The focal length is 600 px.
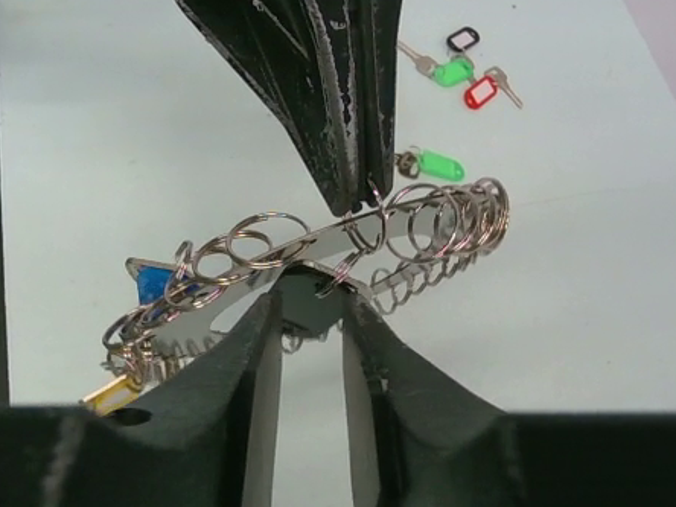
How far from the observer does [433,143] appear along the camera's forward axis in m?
0.56

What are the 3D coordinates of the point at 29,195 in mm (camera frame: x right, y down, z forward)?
(-228, -43, 430)

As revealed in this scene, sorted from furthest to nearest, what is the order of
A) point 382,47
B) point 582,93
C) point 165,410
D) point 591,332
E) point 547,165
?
point 582,93
point 547,165
point 591,332
point 382,47
point 165,410

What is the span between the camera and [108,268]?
0.43 meters

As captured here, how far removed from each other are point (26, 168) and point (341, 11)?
15.24 inches

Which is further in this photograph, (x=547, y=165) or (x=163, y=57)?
(x=547, y=165)

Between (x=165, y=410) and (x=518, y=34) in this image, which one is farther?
(x=518, y=34)

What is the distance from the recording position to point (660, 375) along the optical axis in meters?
0.54

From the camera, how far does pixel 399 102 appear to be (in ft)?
1.86

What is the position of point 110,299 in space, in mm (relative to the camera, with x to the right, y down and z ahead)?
(-162, 32, 419)

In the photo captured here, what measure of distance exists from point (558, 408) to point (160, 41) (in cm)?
45.9

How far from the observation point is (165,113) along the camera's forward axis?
488 millimetres

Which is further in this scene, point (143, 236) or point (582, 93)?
point (582, 93)

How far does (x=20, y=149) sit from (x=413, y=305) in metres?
0.33

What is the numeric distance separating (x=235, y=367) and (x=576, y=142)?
1.970 feet

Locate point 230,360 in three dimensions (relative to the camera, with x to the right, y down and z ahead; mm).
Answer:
(-18, 18, 98)

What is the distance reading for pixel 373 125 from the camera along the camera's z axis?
0.14 meters

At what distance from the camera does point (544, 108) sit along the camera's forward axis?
0.62 metres

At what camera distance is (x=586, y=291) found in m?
0.55

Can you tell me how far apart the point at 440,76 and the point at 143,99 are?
28.8 centimetres

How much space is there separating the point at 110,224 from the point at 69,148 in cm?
7.2

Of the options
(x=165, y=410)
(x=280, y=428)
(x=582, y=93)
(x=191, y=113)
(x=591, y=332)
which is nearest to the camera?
(x=165, y=410)

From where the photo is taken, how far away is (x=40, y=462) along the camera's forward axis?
33 mm
